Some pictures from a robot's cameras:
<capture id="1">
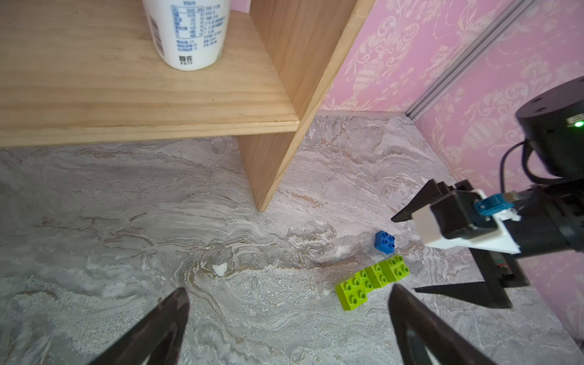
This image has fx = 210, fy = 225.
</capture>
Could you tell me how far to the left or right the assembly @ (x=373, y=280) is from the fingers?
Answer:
Right 136mm.
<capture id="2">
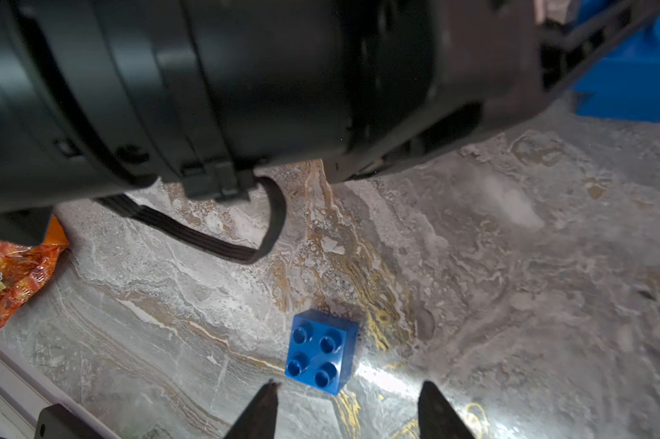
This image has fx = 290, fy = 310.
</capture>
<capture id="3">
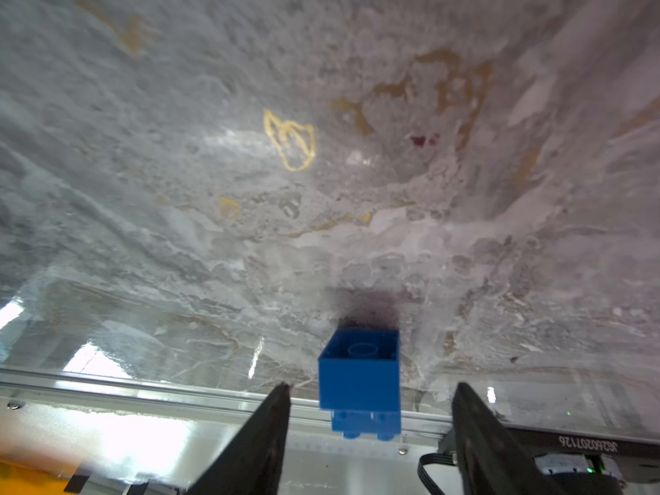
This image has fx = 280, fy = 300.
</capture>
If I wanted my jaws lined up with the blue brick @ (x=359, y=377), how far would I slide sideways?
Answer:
Left 4mm.
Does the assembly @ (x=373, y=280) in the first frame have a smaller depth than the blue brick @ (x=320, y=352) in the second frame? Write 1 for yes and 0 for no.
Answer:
0
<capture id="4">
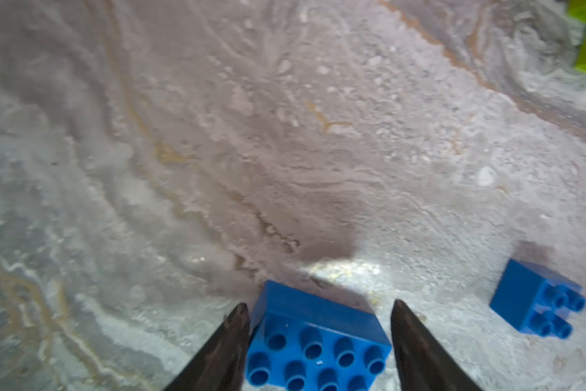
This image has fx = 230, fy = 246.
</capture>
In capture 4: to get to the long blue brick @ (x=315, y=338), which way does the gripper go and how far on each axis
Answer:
Left 2mm, then down 6mm, then back 6mm.
